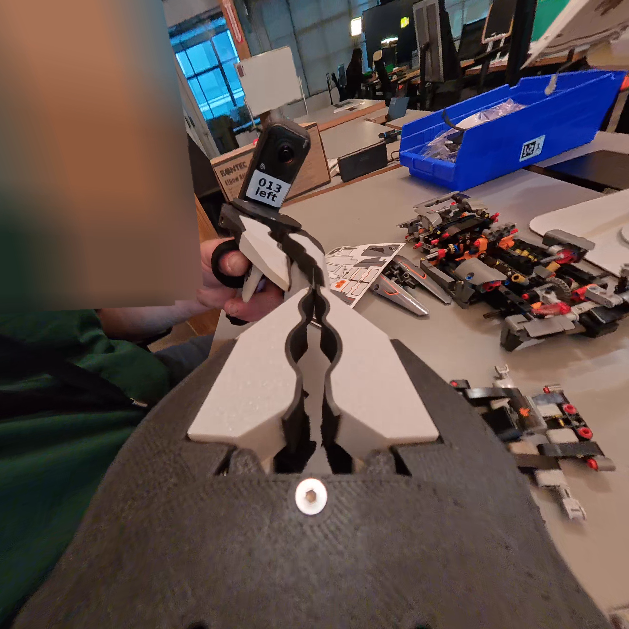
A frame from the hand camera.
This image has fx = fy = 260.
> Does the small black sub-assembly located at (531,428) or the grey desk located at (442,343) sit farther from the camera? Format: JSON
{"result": "grey desk"}
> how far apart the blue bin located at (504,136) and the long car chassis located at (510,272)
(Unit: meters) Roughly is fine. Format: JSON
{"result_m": 0.34}
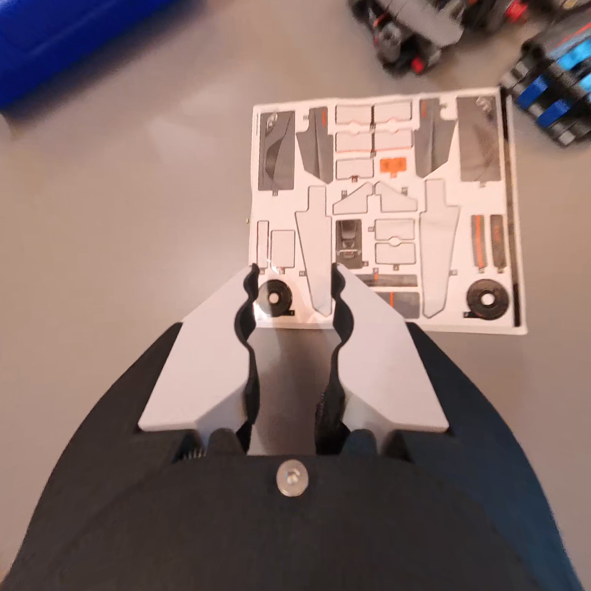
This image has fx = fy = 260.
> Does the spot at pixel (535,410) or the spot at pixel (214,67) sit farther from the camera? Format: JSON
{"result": "spot at pixel (214,67)"}
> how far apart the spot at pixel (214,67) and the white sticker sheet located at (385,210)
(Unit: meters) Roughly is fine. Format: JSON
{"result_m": 0.16}
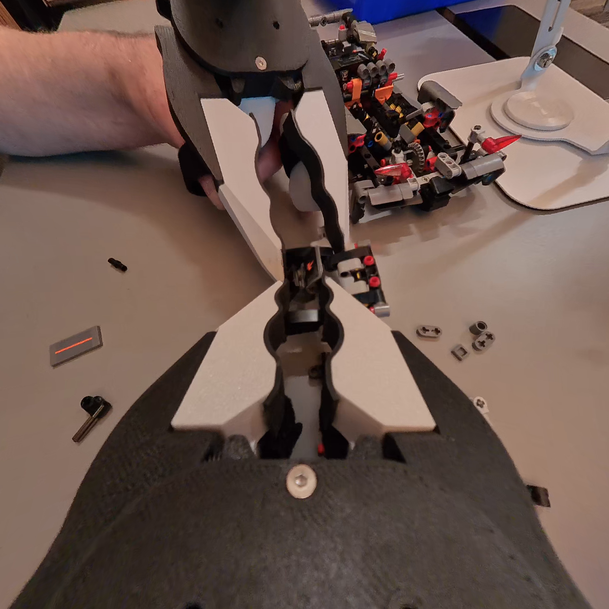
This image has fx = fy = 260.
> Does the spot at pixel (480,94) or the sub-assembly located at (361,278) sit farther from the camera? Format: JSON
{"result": "spot at pixel (480,94)"}
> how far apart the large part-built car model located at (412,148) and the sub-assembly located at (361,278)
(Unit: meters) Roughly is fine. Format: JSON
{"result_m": 0.14}
